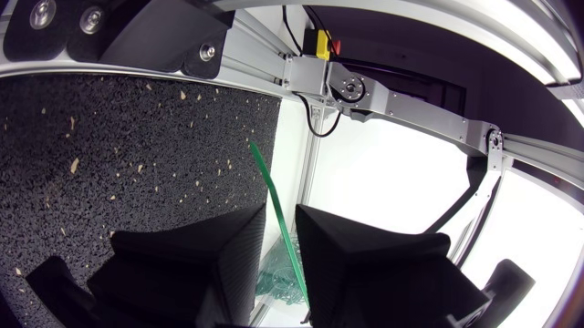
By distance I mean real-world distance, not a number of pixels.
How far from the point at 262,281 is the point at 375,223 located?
497 millimetres

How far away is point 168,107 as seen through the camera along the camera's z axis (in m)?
0.146

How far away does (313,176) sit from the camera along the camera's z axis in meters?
0.780

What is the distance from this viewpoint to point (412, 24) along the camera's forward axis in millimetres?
1539

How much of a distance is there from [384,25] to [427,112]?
2267 millimetres

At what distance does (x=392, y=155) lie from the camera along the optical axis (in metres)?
0.676

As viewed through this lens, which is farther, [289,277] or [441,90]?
[441,90]

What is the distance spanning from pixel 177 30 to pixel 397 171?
77.2 cm

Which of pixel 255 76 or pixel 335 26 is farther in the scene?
pixel 335 26

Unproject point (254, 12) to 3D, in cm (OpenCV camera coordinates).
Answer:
(-4.1, -19.8, 23.9)

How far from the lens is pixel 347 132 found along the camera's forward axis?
72.3 centimetres

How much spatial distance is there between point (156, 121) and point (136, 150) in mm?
28

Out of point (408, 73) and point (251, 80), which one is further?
point (408, 73)

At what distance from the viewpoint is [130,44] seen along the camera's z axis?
62mm

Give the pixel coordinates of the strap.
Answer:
[276, 200]

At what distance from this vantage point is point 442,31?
139.5 cm

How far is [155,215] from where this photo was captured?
15.2 centimetres

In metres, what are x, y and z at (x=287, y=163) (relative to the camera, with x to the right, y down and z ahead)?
(0.011, 0.026, 0.549)
